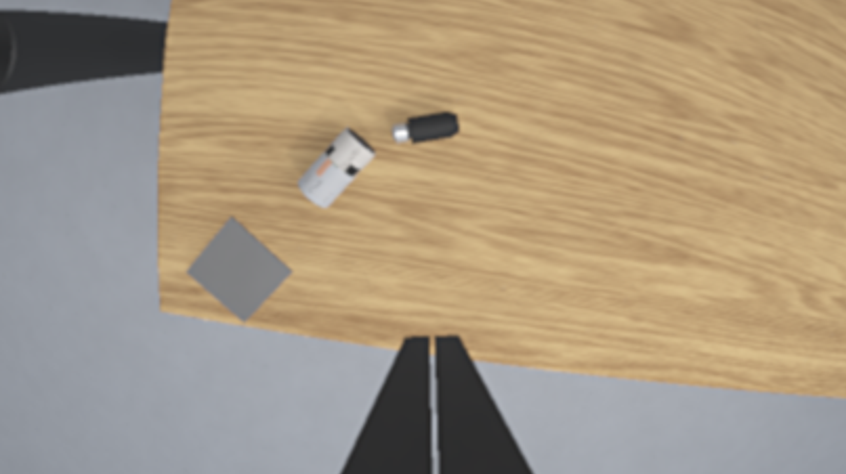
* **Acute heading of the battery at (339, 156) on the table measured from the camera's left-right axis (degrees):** 46
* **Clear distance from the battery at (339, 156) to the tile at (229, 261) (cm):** 7.1
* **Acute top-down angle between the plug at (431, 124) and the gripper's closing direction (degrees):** 8
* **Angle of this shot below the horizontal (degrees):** 72
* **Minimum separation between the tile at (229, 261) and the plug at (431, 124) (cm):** 15.0
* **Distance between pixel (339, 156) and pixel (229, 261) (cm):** 15.2
